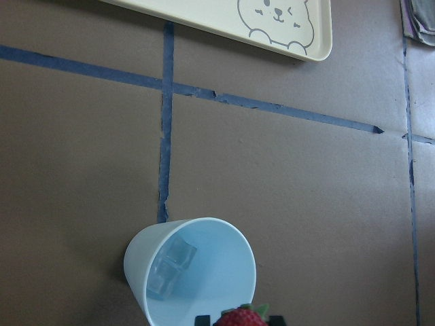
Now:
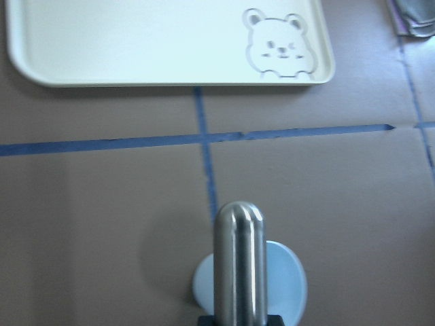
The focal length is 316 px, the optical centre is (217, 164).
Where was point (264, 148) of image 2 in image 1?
[237, 116]
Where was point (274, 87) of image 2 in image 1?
[263, 51]
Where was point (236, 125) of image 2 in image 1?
[210, 81]
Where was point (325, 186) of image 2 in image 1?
[298, 176]
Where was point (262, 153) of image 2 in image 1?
[234, 121]
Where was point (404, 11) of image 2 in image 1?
[416, 11]
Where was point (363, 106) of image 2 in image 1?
[355, 100]
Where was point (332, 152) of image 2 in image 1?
[313, 140]
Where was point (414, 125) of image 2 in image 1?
[402, 135]
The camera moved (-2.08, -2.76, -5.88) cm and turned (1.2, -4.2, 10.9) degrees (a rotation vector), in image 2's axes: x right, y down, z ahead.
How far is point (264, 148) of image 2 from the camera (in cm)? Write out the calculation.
Same point in image 1: (237, 116)
Lens distortion: small
Corrected for the turn = (237, 116) rotated by (-1.2, 4.2, -10.9) degrees = (251, 117)
Parallax in y = 117 - 148 = -31 px
Pixels from centre = 117 - 164 = -47 px
Depth = (focal length × move down - pixels from centre × move ahead) / parallax = (316 × (-2.76) - (-47) × (-5.88)) / (-31) = (-872.16 - 276.36) / (-31) = -1148.52 / (-31) = 37.0 cm
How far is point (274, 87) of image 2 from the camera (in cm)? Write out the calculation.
Same point in image 1: (263, 51)
Lens distortion: small
Corrected for the turn = (263, 51) rotated by (-1.2, 4.2, -10.9) degrees = (265, 48)
Parallax in y = 48 - 87 = -39 px
Pixels from centre = 48 - 164 = -116 px
Depth = (focal length × move down - pixels from centre × move ahead) / parallax = (316 × (-2.76) - (-116) × (-5.88)) / (-39) = (-872.16 - 682.08) / (-39) = -1554.24 / (-39) = 39.9 cm
